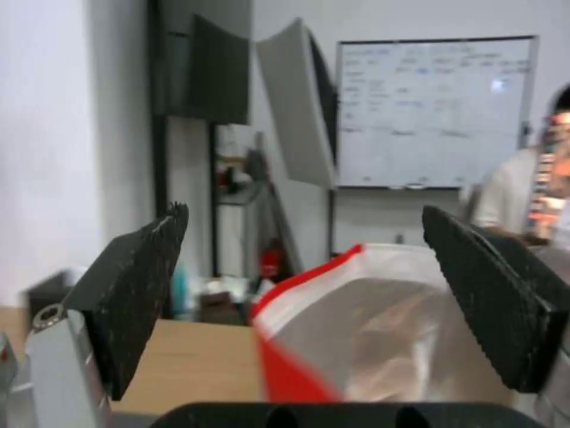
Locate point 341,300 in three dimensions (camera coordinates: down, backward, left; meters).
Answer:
(0.067, -0.296, -0.055)

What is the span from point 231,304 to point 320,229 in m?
1.953

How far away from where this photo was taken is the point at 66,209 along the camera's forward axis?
74.1 centimetres

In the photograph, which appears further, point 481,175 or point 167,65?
point 481,175

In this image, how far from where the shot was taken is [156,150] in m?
0.835

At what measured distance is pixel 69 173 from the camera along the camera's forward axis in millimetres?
727

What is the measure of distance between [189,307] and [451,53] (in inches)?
103.76

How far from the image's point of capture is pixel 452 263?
11.0cm

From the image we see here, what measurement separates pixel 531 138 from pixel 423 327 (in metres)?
3.157

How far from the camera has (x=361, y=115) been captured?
102.90 inches

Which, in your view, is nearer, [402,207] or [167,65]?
[167,65]

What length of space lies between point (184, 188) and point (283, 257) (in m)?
1.823

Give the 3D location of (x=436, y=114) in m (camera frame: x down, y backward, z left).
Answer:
(-0.670, -2.588, -1.345)

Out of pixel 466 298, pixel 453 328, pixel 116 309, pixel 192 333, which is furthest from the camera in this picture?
pixel 192 333

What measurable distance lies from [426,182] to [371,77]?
87.6 centimetres

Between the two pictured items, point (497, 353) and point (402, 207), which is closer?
point (497, 353)

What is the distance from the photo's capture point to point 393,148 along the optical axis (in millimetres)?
2640

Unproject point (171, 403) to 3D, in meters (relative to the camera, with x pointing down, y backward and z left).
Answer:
(0.263, -0.528, 0.213)

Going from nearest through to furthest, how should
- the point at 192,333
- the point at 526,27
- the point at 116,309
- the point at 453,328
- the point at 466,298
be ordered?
the point at 116,309 → the point at 466,298 → the point at 453,328 → the point at 192,333 → the point at 526,27

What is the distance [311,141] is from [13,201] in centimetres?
126.9

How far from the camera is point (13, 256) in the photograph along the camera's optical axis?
763 mm

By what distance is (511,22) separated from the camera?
8.224 feet

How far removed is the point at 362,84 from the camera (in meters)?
2.571
